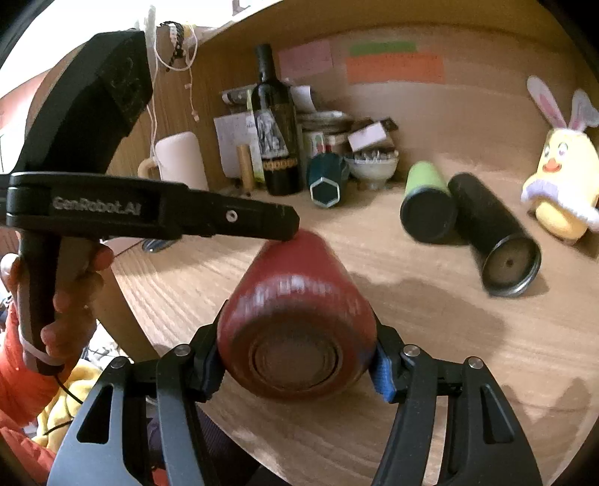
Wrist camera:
<question>Point <170, 307> and point <172, 96>: which of them is farther from the lens?
A. point <170, 307>
B. point <172, 96></question>
<answer>B. point <172, 96></answer>
<question>what's the real distance point <206, 203> to point <359, 141>
A. 0.599 m
B. 0.383 m
C. 0.937 m
D. 0.245 m</question>
<answer>B. 0.383 m</answer>
<question>closer to camera: point <400, 375> or point <246, 120>?
A. point <246, 120>
B. point <400, 375></question>
<answer>B. point <400, 375></answer>
<question>Camera distance of point <359, 141>?
A. 0.384 m
B. 0.244 m
C. 0.155 m</question>
<answer>A. 0.384 m</answer>
<question>Let me know the depth of point <206, 203>.
A. 0.085 m
B. 0.127 m</question>
<answer>A. 0.085 m</answer>
<question>In three-dimensional space, how far apart are point <246, 120> and point <172, 96>?
A. 0.104 m
B. 0.176 m</question>
<answer>B. 0.176 m</answer>
<question>Let me know the depth of point <203, 202>.
A. 0.084 m
B. 0.184 m</question>
<answer>A. 0.084 m</answer>
